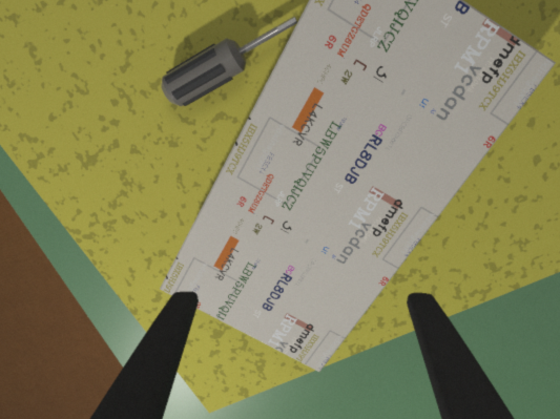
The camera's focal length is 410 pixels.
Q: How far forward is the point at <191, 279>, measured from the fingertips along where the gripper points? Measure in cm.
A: Approximately 8.2 cm.
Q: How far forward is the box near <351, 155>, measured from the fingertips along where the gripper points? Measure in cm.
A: Approximately 9.1 cm.
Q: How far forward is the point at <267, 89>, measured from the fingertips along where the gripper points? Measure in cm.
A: Approximately 9.9 cm.
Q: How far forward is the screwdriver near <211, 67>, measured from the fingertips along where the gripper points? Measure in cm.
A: Approximately 12.1 cm.
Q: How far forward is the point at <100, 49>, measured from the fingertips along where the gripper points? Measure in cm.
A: Approximately 14.4 cm.
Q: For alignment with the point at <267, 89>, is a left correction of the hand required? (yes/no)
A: Yes.
